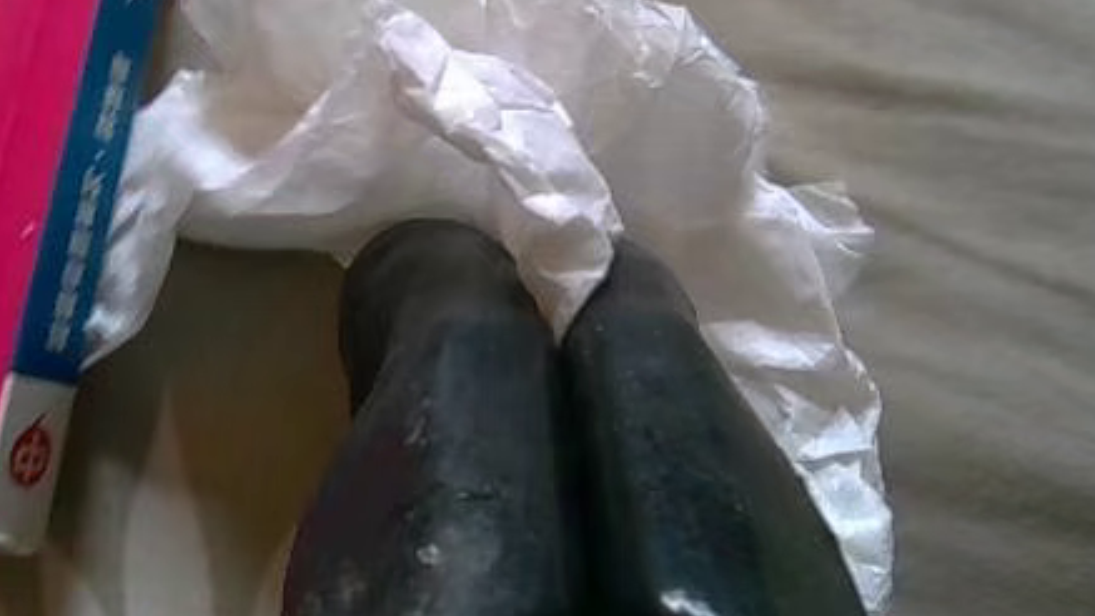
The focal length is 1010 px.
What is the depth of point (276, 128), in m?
0.108
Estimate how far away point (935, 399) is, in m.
0.110
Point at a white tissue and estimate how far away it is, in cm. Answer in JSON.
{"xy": [387, 66], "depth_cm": 10.2}
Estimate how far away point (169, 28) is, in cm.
11.3
